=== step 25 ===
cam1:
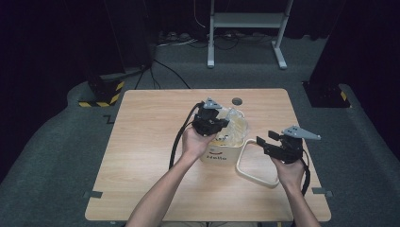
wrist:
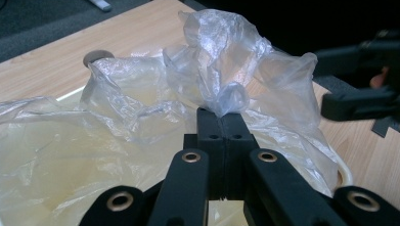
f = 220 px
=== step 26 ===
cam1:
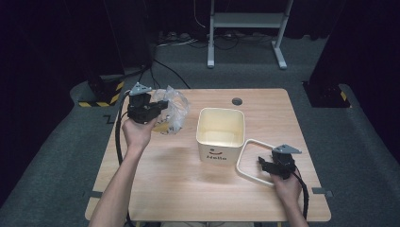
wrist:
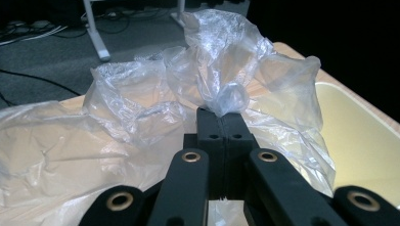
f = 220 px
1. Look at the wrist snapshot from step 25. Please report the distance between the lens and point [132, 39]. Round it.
41 cm.
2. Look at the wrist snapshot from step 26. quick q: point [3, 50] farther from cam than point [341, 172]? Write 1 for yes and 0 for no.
1
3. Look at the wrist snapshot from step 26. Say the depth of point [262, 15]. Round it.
Roughly 136 cm from the viewpoint.
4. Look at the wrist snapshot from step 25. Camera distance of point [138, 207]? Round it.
Depth: 5 cm.
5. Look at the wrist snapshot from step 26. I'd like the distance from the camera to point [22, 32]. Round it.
Somewhere near 156 cm.
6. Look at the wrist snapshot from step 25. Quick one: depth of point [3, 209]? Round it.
Around 20 cm.
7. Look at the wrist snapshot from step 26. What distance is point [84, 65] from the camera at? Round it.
I'd estimate 143 cm.
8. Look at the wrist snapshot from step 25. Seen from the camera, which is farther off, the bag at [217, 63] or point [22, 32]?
Point [22, 32].
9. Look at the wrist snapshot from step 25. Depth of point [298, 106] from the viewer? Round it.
Depth: 13 cm.
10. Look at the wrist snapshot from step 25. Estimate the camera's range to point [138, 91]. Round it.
It's 19 cm away.
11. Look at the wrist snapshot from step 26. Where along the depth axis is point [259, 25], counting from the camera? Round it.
Roughly 140 cm.
